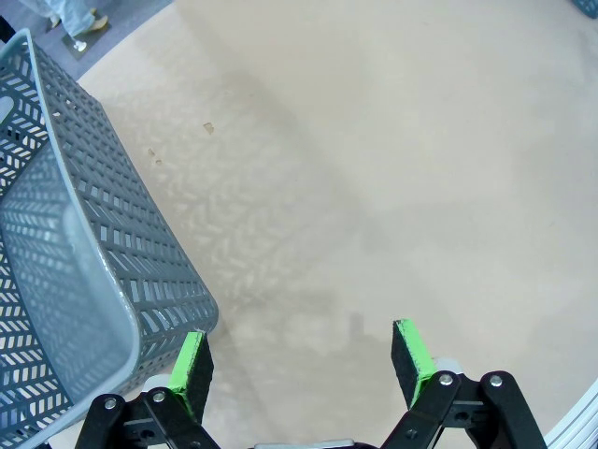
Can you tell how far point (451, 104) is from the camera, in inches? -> Estimated at 10.1 inches.
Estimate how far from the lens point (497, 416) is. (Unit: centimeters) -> About 7.4 centimeters.
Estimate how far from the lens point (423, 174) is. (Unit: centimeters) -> 24.9 centimeters from the camera.
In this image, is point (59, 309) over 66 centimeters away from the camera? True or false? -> False.
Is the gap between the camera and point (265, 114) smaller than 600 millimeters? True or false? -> True.
